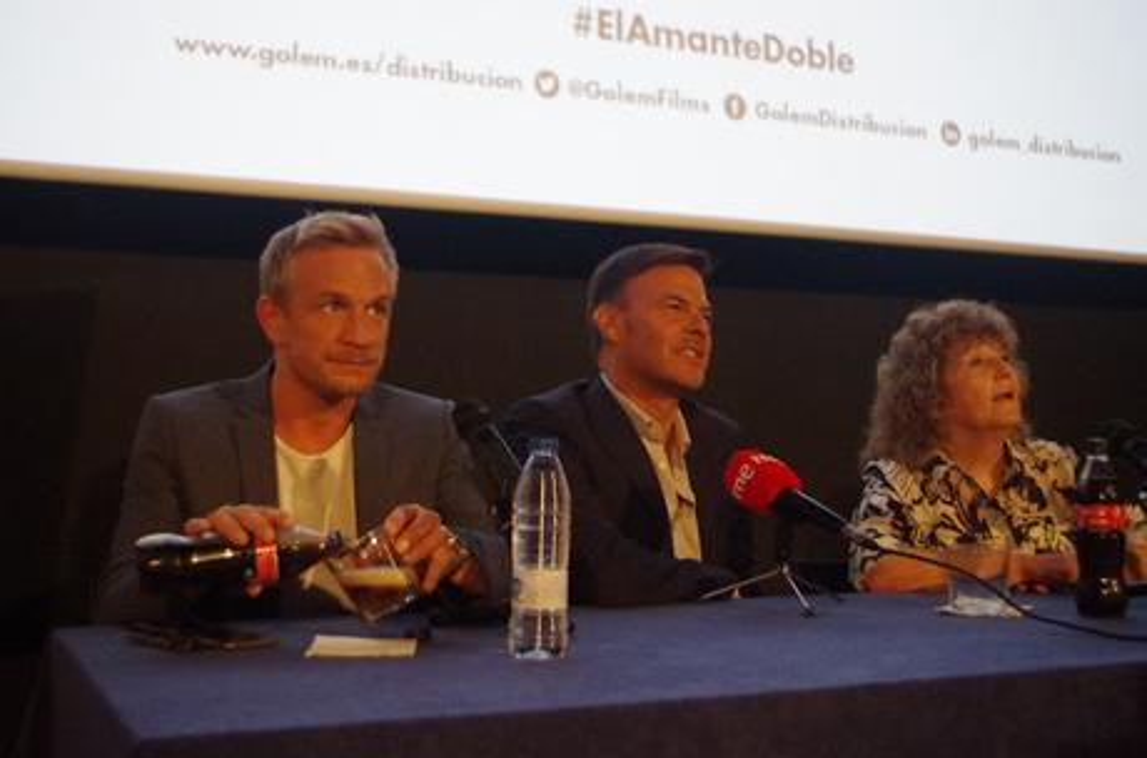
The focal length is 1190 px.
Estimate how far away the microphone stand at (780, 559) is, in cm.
181.2
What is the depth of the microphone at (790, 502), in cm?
170.9
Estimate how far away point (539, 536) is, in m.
1.407
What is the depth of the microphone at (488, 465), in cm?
148.8
